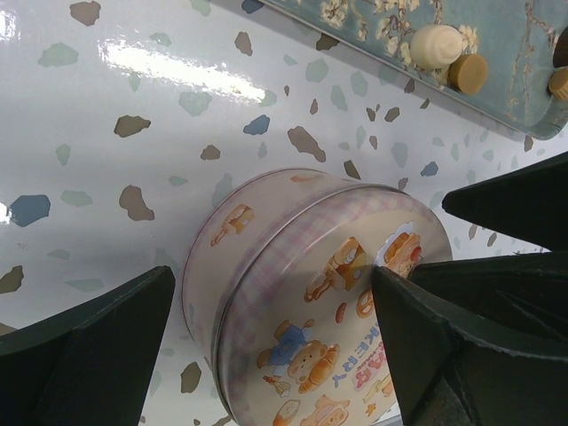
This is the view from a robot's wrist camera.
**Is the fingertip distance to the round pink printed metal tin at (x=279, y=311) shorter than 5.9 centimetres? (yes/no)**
Yes.

